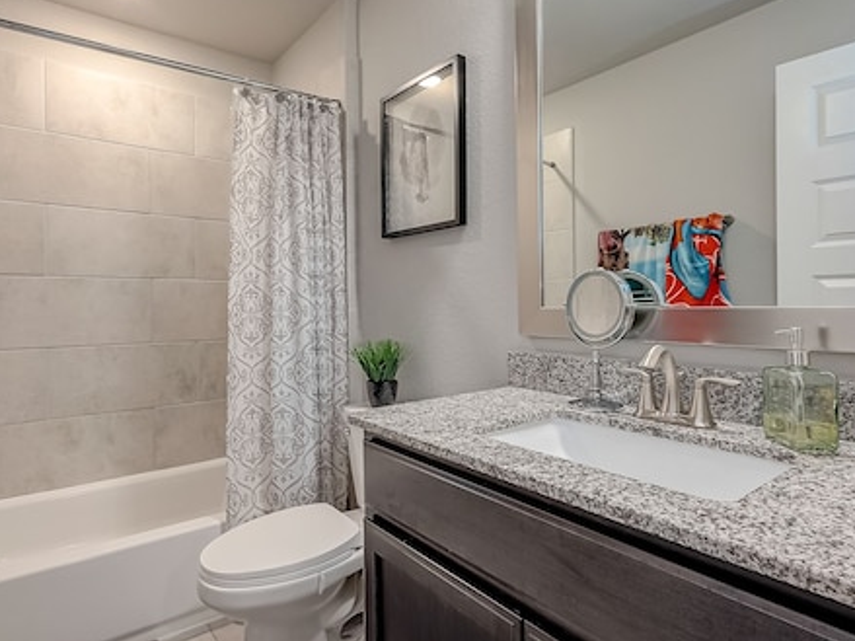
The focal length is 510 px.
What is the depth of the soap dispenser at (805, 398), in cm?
80.8
